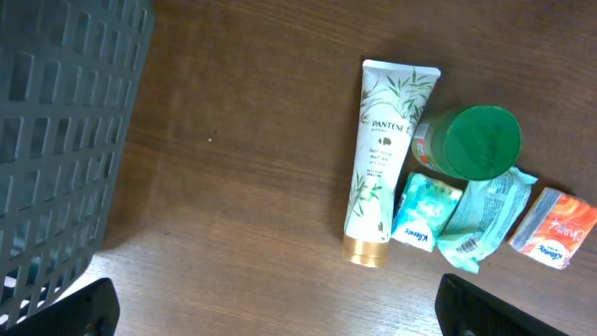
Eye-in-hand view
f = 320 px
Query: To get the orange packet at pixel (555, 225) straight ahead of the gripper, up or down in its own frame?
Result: Down
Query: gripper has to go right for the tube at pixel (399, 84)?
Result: Yes
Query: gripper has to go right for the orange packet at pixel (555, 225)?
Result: Yes
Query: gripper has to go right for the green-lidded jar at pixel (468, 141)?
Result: Yes
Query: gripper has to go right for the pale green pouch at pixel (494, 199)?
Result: Yes
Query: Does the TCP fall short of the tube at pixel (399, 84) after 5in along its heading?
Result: Yes
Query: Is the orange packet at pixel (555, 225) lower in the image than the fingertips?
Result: No
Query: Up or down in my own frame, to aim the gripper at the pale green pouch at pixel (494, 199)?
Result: Down
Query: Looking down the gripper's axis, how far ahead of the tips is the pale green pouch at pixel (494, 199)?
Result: 22.3cm
